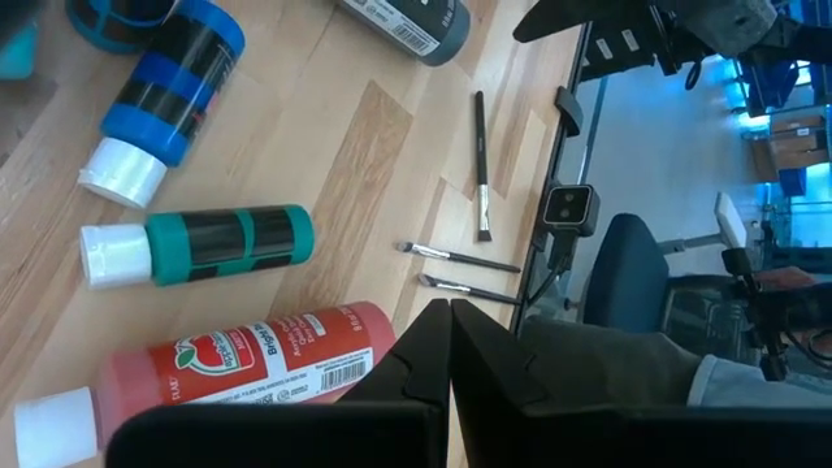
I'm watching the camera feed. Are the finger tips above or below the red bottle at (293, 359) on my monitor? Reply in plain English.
In the image, the finger tips are above the red bottle at (293, 359).

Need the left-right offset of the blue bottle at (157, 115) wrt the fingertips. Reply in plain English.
The side offset from the fingertips to the blue bottle at (157, 115) works out to 12 centimetres to the left.

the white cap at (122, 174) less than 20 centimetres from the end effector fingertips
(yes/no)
yes

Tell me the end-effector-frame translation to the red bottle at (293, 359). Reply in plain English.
Using the gripper's own axes, the move from the fingertips to the red bottle at (293, 359) is 7 centimetres to the left, 7 centimetres down and 7 centimetres forward.

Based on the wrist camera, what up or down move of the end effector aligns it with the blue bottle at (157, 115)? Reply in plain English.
The vertical component of the blue bottle at (157, 115)'s offset from the gripper axis, in the wrist image, is 4 centimetres up.

